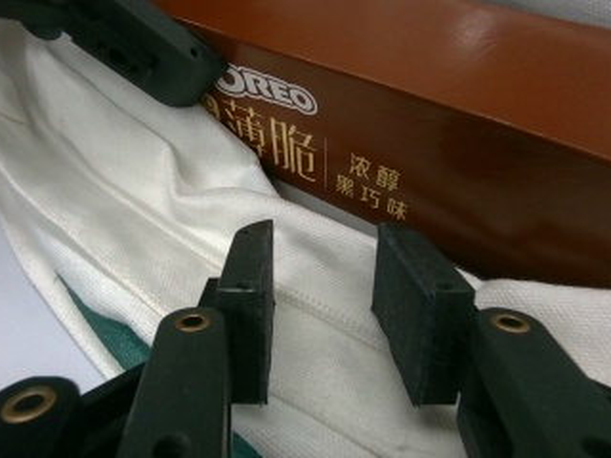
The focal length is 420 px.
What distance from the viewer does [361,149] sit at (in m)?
0.123

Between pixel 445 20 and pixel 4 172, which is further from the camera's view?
pixel 4 172

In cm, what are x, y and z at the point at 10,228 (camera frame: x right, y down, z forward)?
(-10.9, 0.0, 14.8)

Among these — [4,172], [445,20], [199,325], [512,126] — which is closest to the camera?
[199,325]

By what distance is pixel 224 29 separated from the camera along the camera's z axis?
120mm

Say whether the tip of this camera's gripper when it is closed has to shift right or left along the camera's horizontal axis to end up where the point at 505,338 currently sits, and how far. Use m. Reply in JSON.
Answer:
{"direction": "right", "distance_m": 0.026}

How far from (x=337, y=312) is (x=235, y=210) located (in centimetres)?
4.5

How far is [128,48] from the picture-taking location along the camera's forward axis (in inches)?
4.38

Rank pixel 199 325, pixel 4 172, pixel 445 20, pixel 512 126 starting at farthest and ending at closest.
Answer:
pixel 4 172 > pixel 445 20 > pixel 512 126 > pixel 199 325

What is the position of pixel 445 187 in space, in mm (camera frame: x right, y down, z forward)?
(39, -11, 116)

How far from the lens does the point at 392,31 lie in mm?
115

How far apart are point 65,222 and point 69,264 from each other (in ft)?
0.052

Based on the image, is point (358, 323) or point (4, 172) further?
point (4, 172)

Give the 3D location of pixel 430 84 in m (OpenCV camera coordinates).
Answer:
(0.030, -0.035, 0.101)

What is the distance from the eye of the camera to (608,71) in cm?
10.1

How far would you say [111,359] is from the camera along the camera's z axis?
4.06 inches

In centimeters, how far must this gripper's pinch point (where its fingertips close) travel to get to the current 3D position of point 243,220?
2.8

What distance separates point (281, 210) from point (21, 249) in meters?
0.098

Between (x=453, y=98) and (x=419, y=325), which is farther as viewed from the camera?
(x=453, y=98)

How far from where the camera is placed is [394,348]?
86mm

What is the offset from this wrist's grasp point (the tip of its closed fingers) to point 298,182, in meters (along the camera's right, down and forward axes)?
(-0.007, -0.024, 0.040)

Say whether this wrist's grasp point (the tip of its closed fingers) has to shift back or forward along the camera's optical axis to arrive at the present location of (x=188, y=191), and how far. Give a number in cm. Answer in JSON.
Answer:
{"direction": "forward", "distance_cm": 3.1}

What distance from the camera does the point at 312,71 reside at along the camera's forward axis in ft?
0.366

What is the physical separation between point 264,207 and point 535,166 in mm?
70

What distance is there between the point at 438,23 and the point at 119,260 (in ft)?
0.388

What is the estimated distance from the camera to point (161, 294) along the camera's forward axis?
0.356 feet
